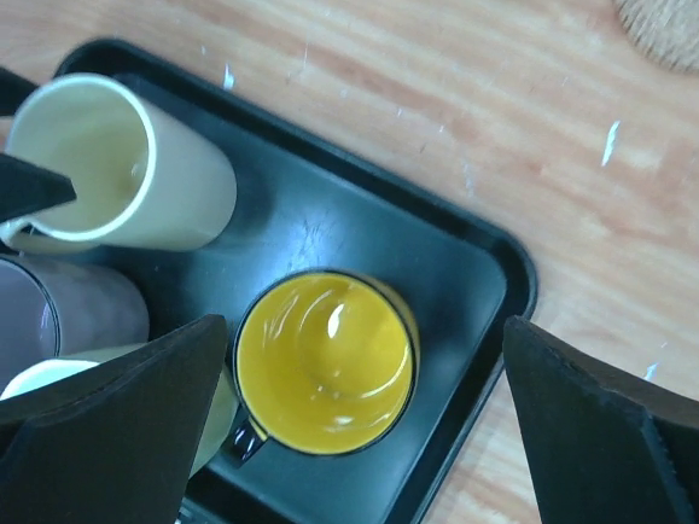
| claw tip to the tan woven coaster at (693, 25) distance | 28.6 centimeters |
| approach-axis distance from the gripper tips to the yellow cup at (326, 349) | 7.2 centimeters |
